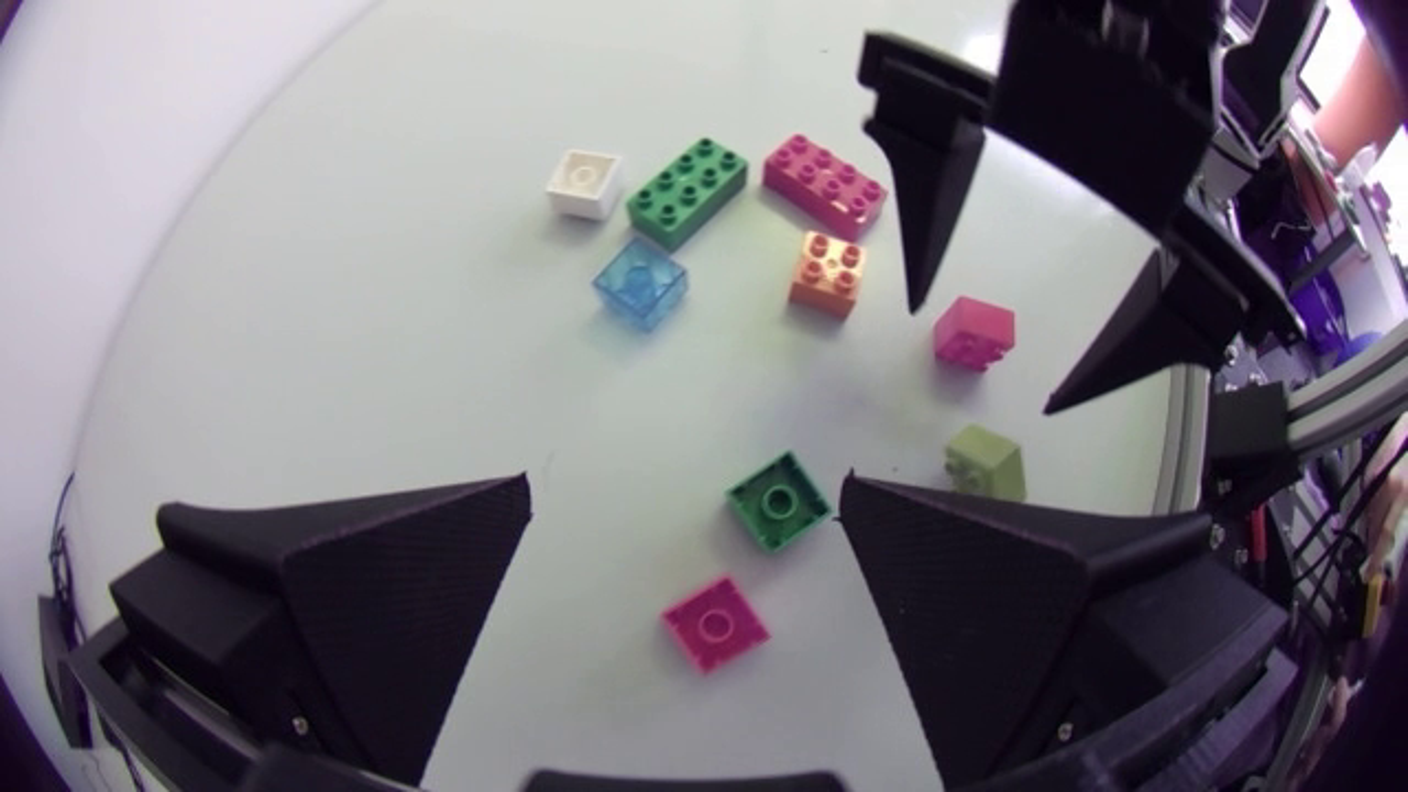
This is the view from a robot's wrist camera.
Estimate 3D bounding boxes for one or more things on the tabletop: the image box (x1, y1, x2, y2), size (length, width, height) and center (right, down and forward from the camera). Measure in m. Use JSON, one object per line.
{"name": "green toy brick", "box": [728, 453, 829, 552], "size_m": [0.031, 0.031, 0.022], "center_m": [0.030, 0.045, 0.201]}
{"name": "pink toy brick", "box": [933, 297, 1014, 372], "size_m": [0.032, 0.023, 0.031], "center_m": [0.128, -0.026, 0.216]}
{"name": "orange toy brick", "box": [790, 231, 865, 319], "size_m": [0.035, 0.031, 0.023], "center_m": [0.060, -0.056, 0.231]}
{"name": "translucent blue toy brick", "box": [594, 240, 689, 332], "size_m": [0.035, 0.033, 0.023], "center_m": [-0.028, -0.048, 0.229]}
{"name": "white toy brick", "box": [546, 150, 623, 220], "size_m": [0.036, 0.036, 0.023], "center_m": [-0.062, -0.111, 0.249]}

